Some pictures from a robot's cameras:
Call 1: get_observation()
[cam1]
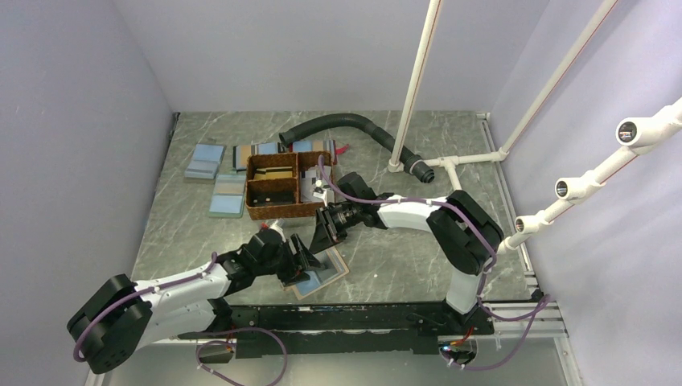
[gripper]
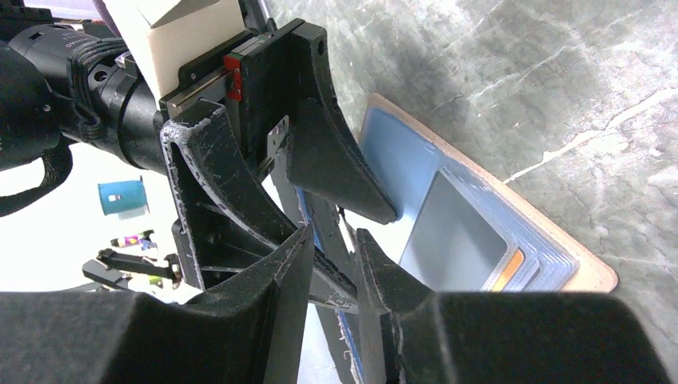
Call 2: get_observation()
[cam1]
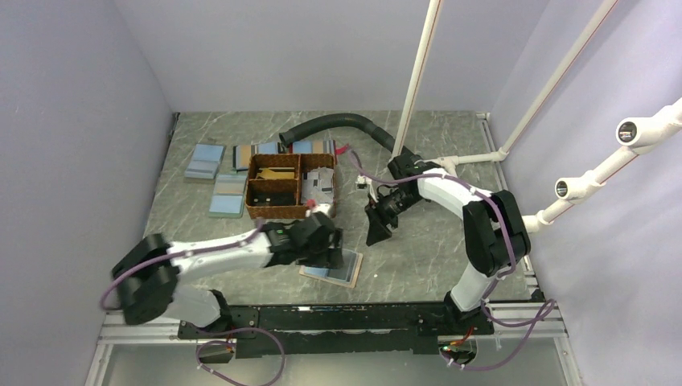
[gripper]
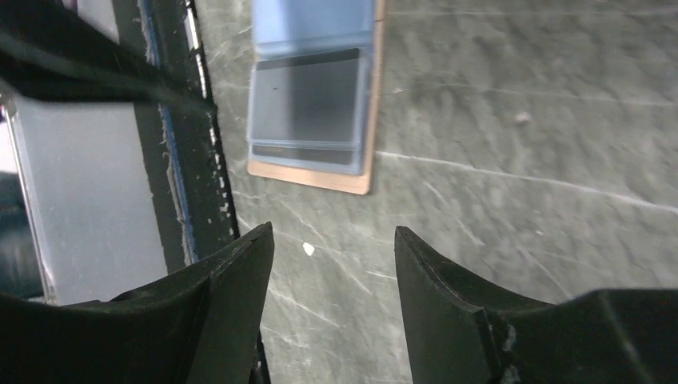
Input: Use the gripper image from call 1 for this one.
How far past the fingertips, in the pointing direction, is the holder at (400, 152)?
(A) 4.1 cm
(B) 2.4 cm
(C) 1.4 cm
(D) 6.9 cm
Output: (D) 6.9 cm
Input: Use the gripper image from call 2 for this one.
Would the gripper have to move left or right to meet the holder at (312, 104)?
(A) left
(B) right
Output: (A) left
